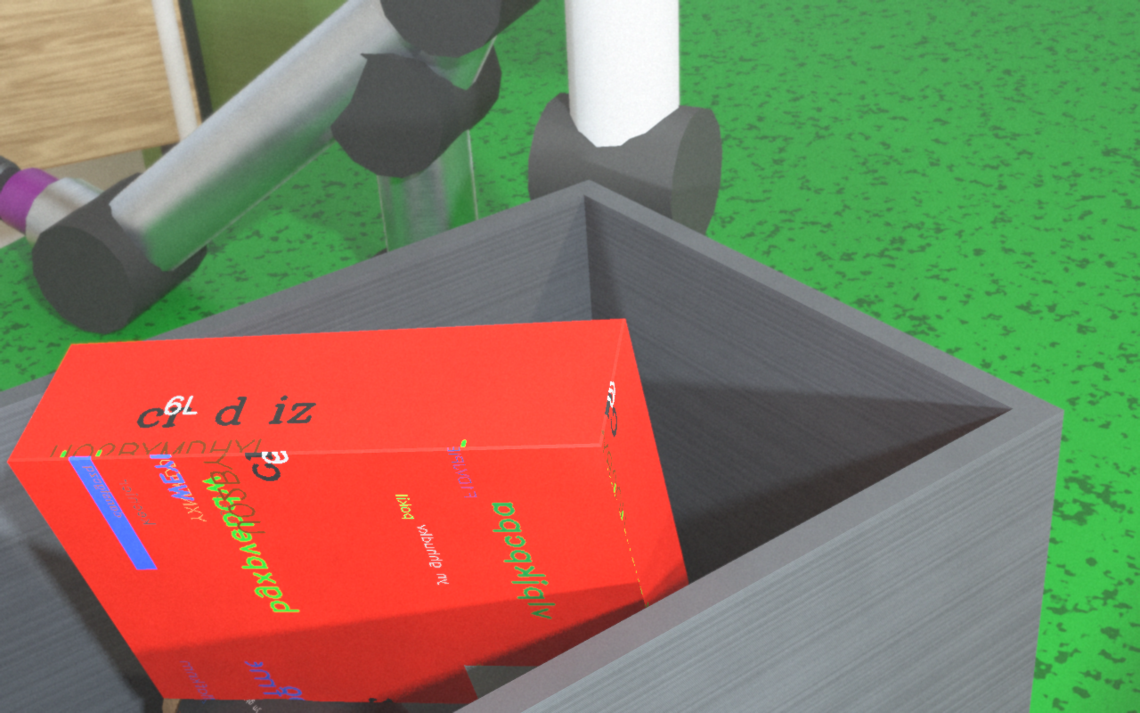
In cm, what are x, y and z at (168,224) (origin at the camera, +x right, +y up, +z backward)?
(-28.8, 9.5, -110.3)

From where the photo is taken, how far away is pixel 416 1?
977 millimetres

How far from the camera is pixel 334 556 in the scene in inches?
21.24

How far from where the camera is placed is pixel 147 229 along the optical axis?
1.109 metres

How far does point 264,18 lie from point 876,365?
6.208 ft

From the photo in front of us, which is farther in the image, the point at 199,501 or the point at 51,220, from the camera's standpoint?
the point at 51,220

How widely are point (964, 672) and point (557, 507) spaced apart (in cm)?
21.1

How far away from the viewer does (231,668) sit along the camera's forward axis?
0.602 metres

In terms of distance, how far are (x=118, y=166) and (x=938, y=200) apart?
7.152 feet

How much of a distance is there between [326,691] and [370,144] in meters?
0.523

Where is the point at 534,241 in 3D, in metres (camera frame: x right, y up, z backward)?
(-0.018, 0.058, -0.774)

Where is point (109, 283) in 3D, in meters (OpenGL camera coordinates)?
(-0.334, 0.053, -1.116)

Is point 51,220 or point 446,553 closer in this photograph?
point 446,553

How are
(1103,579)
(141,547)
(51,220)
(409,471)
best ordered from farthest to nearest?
1. (51,220)
2. (1103,579)
3. (141,547)
4. (409,471)

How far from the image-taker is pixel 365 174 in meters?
1.383

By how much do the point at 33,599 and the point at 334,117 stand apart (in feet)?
1.510

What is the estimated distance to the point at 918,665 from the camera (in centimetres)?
59.0

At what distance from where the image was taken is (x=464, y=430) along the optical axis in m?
0.494

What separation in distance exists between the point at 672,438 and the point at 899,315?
36.4 centimetres

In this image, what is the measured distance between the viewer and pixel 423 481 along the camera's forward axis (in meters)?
0.503

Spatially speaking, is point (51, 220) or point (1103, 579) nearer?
point (1103, 579)

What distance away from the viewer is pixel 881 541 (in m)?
0.542

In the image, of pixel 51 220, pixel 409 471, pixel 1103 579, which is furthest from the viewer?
pixel 51 220
